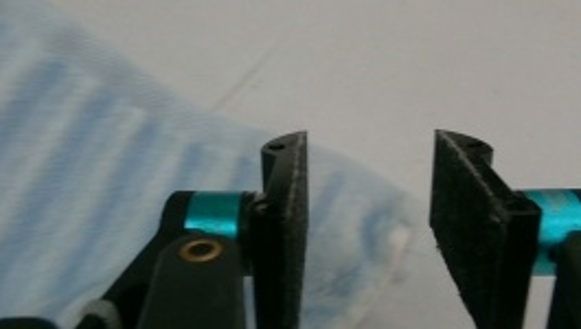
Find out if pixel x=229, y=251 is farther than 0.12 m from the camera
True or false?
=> false
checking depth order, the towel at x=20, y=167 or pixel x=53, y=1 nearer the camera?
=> the towel at x=20, y=167
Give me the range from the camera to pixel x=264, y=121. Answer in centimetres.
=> 18.5 cm
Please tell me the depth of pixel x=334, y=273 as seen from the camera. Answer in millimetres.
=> 153 mm
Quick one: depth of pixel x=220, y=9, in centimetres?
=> 22.0 cm
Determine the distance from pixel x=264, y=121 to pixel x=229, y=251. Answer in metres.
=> 0.119 m
